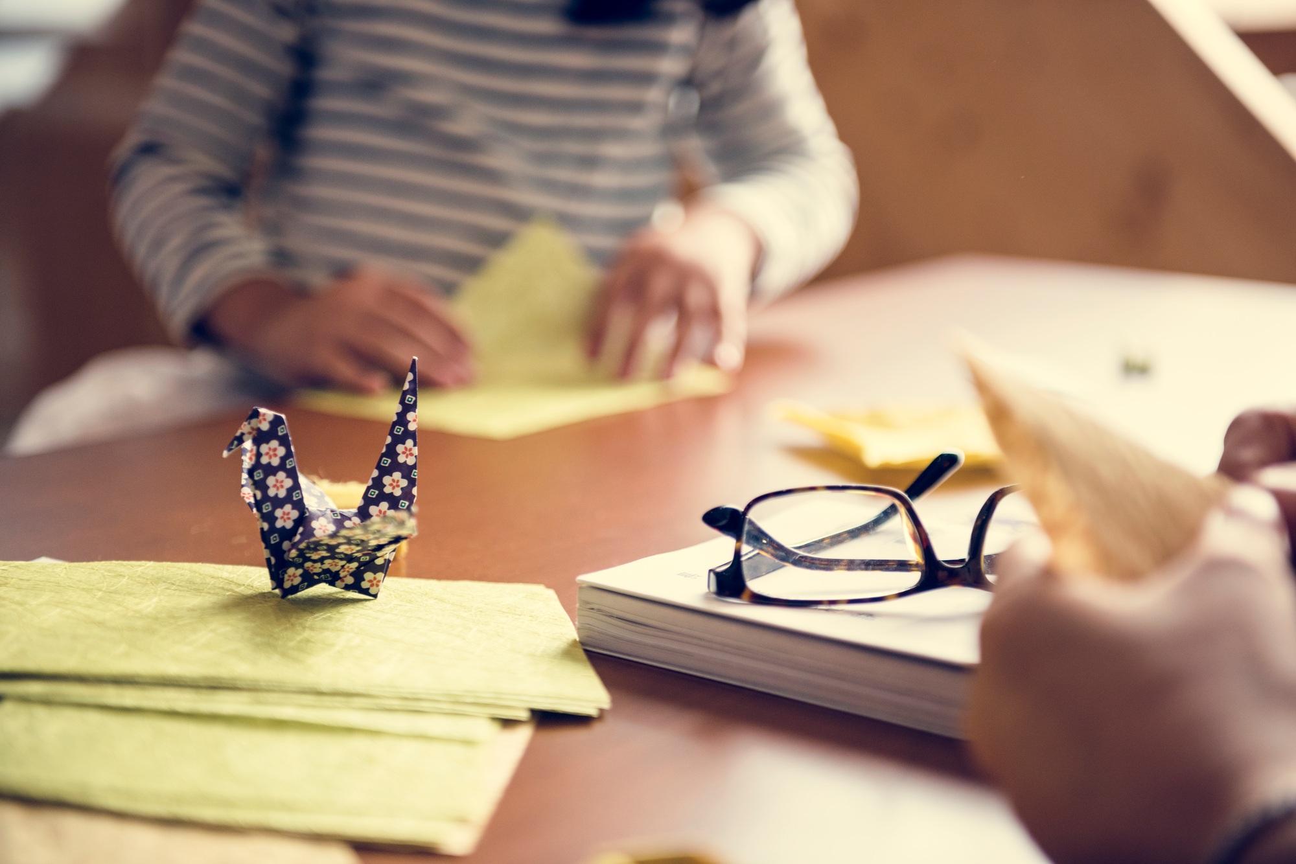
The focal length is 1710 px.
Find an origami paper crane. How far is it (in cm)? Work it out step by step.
Location: (315, 515)
Opposite edges: (260, 523), (416, 479)
Apparent size = sqrt((416 - 260)^2 + (523 - 479)^2) = 162 px
Physical size ≈ 4.8 cm
Distance = focal length * physical size / apparent size = 1710 * 4.8 / 162 = 50.7 cm
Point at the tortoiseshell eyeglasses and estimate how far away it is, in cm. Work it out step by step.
Location: (855, 541)
Opposite edges: (710, 570), (1037, 526)
Apparent size = sqrt((1037 - 710)^2 + (570 - 526)^2) = 330 px
Physical size ≈ 9.9 cm
Distance = focal length * physical size / apparent size = 1710 * 9.9 / 330 = 51.3 cm
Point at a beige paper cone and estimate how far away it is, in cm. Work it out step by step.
Location: (1088, 479)
Opposite edges: (959, 350), (1177, 552)
Apparent size = sqrt((1177 - 959)^2 + (552 - 350)^2) = 297 px
Physical size ≈ 7.2 cm
Distance = focal length * physical size / apparent size = 1710 * 7.2 / 297 = 41.5 cm
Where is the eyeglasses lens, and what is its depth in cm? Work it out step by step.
Location: (829, 546)
Opposite edges: (744, 545), (920, 548)
Apparent size = sqrt((920 - 744)^2 + (548 - 545)^2) = 176 px
Physical size ≈ 5.5 cm
Distance = focal length * physical size / apparent size = 1710 * 5.5 / 176 = 53.4 cm
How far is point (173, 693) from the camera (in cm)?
45.0
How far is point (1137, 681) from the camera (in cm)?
37.4
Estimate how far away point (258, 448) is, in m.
0.50
